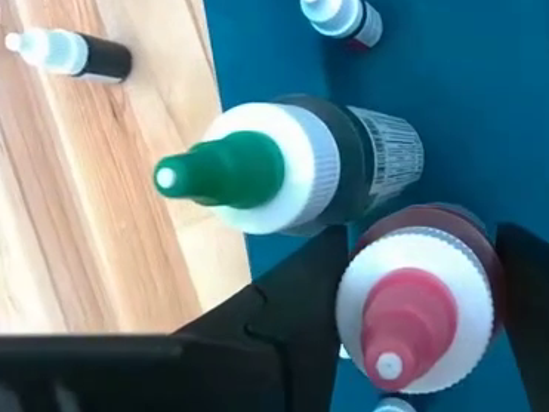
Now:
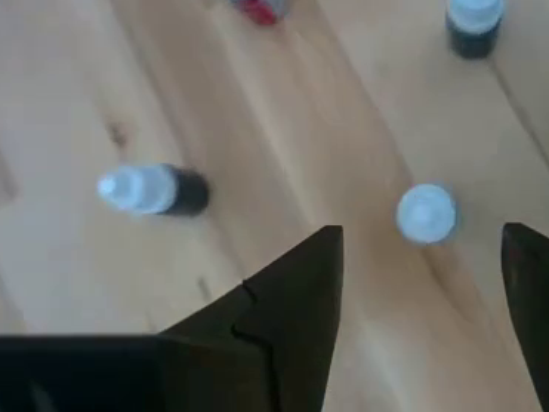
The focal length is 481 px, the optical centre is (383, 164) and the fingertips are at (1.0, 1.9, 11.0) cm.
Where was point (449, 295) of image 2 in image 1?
[121, 128]
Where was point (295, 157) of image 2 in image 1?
[30, 10]
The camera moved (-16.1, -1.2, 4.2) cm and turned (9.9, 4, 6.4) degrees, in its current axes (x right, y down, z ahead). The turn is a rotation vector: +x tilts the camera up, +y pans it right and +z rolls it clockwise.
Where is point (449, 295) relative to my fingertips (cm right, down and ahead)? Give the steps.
In image 1: (121, 128)
Lens distortion: small
Without the rotation = (121, 128) rotated by (-9.9, -4, -6.4) degrees = (76, 244)
Disparity in x = 76 - 449 = -373 px
Pixels from centre = 76 - 383 = -307 px
Depth = (focal length * move right - pixels from centre * move ahead) / disparity = (481 * (-16.1) - (-307) * 4.2) / (-373) = (-7744.1 - (-1289.4)) / (-373) = -6454.7 / (-373) = 17.3 cm
Right of the camera = (x - centre x) * depth / focal length = (449 - 383) * 17.3 / 481 = 2.4 cm
Down from the camera = (y - centre y) * depth / focal length = (295 - 164) * 17.3 / 481 = 4.7 cm
From the fingertips = (right, down, depth) - fingertips = (2.4, 4.7, 17.3) - (1.0, 1.9, 11.0) = (1.4, 2.8, 6.3) cm
Would closing now pinch that exact spot? no
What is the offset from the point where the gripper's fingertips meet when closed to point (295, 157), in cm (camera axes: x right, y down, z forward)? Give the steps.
In image 1: (30, 10)
Lens distortion: small
Without the rotation = (30, 10) rotated by (-9.9, -4, -6.4) degrees = (-22, 134)
Disparity in x = -22 - 295 = -317 px
Pixels from centre = -22 - 383 = -405 px
Depth = (focal length * move right - pixels from centre * move ahead) / disparity = (481 * (-16.1) - (-405) * 4.2) / (-317) = (-7744.1 - (-1701)) / (-317) = -6043.1 / (-317) = 19.1 cm
Right of the camera = (x - centre x) * depth / focal length = (295 - 383) * 19.1 / 481 = -3.5 cm
Down from the camera = (y - centre y) * depth / focal length = (157 - 164) * 19.1 / 481 = -0.3 cm
From the fingertips = (right, down, depth) - fingertips = (-3.5, -0.3, 19.1) - (1.0, 1.9, 11.0) = (-4.5, -2.2, 8.1) cm
Would closing now pinch that exact spot? no
